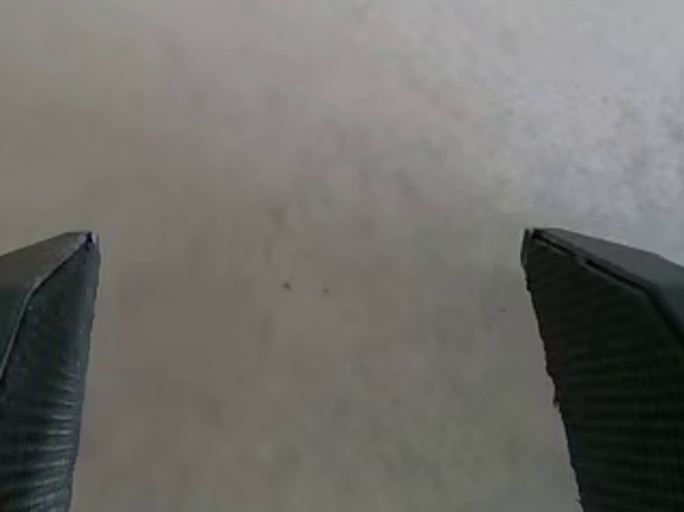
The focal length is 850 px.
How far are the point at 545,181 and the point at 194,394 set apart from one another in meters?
0.124

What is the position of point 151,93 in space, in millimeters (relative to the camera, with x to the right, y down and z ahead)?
(-41, -35, 177)

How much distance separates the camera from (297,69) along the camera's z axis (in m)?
0.205

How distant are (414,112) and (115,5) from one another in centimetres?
8.1

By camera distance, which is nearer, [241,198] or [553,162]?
[241,198]

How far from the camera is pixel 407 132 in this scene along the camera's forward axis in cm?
21.6

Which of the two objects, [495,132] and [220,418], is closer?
[220,418]

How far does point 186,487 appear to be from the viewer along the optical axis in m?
0.142

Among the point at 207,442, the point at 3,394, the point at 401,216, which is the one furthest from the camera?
the point at 401,216

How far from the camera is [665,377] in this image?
77 millimetres

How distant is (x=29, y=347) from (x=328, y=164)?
0.129 m

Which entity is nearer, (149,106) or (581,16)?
(149,106)

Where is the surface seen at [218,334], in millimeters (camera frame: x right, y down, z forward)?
(-23, 15, 159)

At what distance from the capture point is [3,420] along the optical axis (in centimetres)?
6.5

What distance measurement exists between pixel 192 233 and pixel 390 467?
59 mm

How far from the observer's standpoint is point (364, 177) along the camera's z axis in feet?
0.655

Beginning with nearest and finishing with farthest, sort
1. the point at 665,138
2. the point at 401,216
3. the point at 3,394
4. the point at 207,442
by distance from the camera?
the point at 3,394
the point at 207,442
the point at 401,216
the point at 665,138

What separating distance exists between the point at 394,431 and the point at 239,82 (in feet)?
0.278

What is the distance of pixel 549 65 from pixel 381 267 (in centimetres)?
11.1

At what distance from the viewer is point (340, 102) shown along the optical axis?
8.20 inches

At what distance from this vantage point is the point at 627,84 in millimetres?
282

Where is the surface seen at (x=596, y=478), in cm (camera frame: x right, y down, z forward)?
(2.6, 2.3, 9.2)

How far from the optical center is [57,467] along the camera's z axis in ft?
0.262
